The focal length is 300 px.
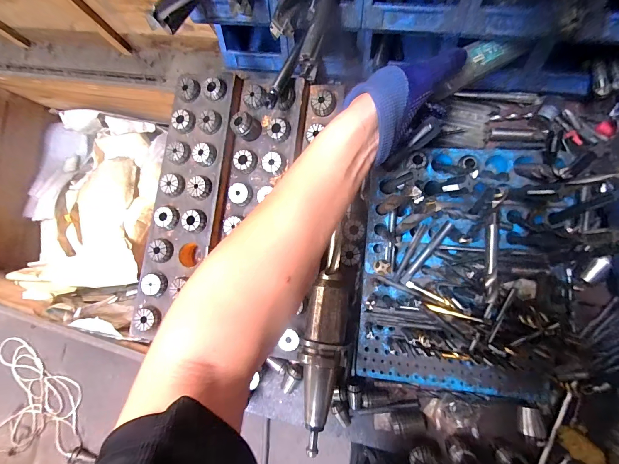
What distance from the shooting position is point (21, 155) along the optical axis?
92.5 cm

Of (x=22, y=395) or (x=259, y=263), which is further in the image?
(x=22, y=395)

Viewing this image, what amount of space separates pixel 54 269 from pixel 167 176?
713mm

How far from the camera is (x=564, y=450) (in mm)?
368

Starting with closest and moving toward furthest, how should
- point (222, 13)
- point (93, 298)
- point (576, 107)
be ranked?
point (222, 13), point (576, 107), point (93, 298)

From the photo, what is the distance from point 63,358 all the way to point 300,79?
1.645 meters

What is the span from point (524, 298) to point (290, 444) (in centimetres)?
119.0

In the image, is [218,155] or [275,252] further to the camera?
[218,155]

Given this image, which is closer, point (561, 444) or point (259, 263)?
point (259, 263)

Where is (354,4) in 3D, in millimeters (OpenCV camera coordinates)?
(48, -242, 321)

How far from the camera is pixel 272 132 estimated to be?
39.8cm

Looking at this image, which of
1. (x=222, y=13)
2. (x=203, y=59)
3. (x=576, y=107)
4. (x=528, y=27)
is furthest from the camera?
(x=203, y=59)

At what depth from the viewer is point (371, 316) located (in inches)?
15.36

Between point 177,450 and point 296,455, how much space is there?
1.307 metres

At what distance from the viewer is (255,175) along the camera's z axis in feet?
1.348

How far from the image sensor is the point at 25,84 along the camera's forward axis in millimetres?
776

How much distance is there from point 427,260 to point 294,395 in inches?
10.32

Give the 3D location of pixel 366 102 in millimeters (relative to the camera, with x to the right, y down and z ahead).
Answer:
(50, -113, 262)

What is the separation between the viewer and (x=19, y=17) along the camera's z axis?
593 millimetres

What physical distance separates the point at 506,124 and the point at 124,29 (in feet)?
2.188

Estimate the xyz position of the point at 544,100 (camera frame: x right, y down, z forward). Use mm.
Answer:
(312, -175, 402)

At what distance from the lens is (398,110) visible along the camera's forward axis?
26.5 centimetres

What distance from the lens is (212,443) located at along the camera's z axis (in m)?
0.158
